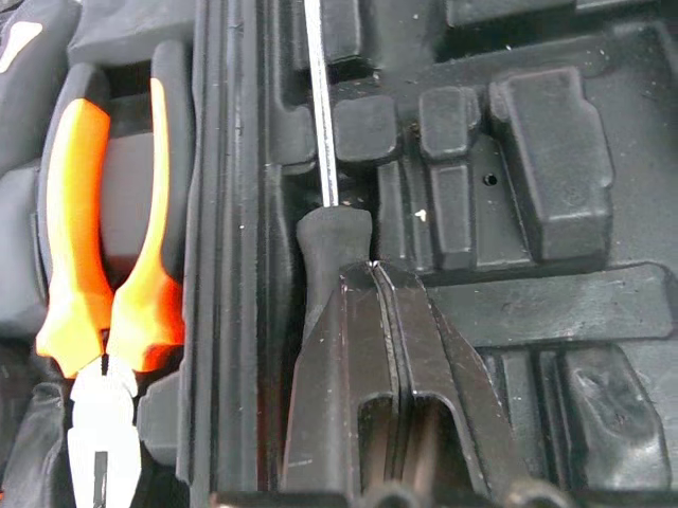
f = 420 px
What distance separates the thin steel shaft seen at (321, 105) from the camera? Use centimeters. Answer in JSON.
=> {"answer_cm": 12.0}
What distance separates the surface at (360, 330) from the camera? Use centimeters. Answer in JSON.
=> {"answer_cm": 7.0}
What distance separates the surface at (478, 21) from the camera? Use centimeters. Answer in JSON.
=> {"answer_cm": 12.0}
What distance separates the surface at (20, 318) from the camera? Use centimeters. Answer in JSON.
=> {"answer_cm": 12.5}
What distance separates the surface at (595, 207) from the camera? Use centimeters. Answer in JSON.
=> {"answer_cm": 9.4}
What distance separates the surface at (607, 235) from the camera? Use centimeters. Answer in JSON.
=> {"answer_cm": 9.6}
